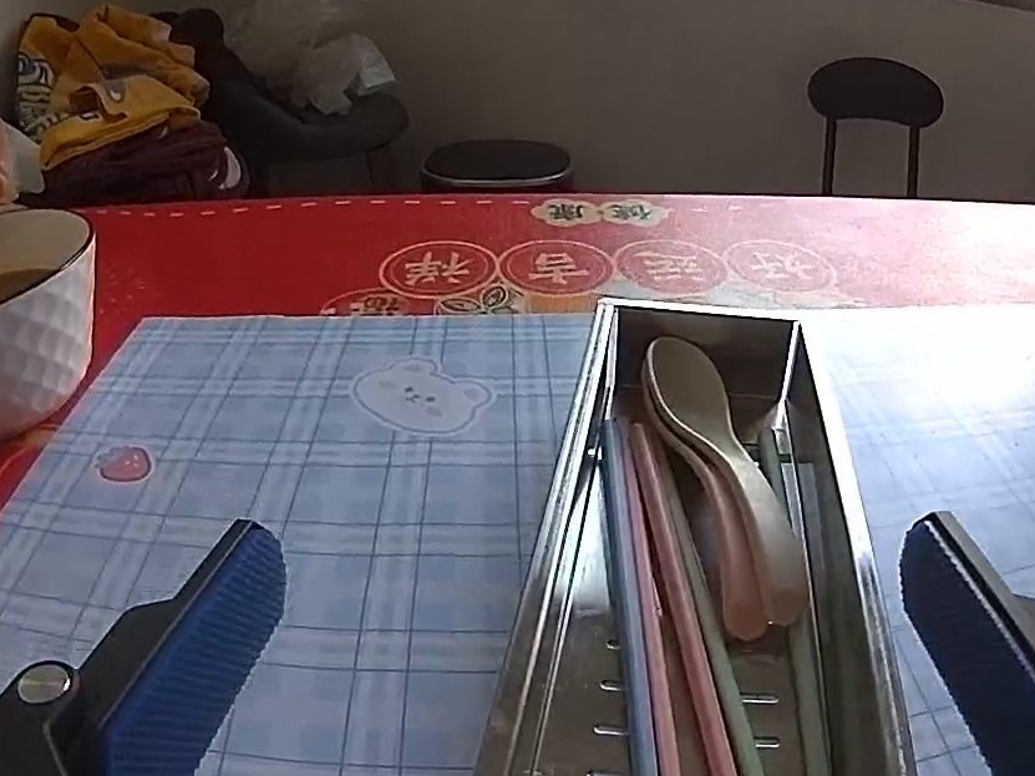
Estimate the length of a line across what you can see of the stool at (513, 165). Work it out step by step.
Real span ≈ 22.9 cm
Edges: (422, 165), (571, 165)
Apparent span = 571 - 422 = 149 px
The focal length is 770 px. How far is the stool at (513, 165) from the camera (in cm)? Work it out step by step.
Distance = focal length * real span / apparent span = 770 * 22.9 / 149 = 118.3 cm
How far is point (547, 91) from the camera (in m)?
1.26
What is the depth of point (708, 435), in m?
0.28
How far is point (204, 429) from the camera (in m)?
0.31
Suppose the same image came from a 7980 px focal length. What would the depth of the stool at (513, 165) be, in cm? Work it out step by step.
Distance = focal length * real span / apparent span = 7980 * 22.9 / 149 = 1226.5 cm
